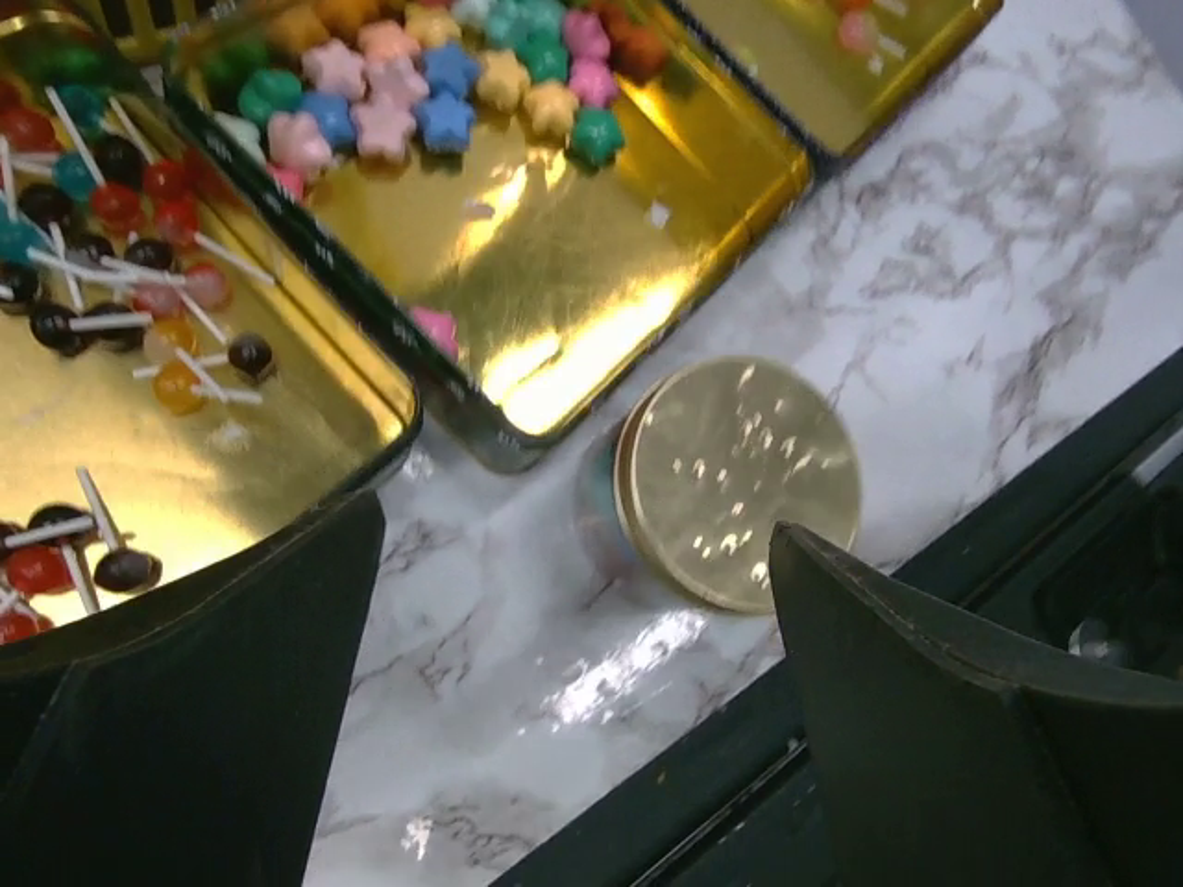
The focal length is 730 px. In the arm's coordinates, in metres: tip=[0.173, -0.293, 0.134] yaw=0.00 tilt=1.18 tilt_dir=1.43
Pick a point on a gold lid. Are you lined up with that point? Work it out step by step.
Gold lid: at (732, 448)
Spot straight below the gripper: (471, 595)
Offset right in the image ≈ 0.069 m
Offset up in the image ≈ 0.042 m
Image right, in the arm's axes = (cos(yaw), sin(yaw)) = (cos(0.00), sin(0.00)) = (1.000, 0.000)
Image up, in the arm's axes = (-sin(yaw), cos(yaw)) = (0.000, 1.000)
Move = offset right * image right + offset up * image up = 0.069 * (1.000, 0.000) + 0.042 * (0.000, 1.000) = (0.069, 0.042) m
New position = tip + move = (0.173, -0.293) + (0.069, 0.042) = (0.242, -0.251) m
Distance to move = sqrt(0.069^2 + 0.042^2) = 0.081 m
Lined up (within 0.02 m)? 0.081 >= 0.02, so no
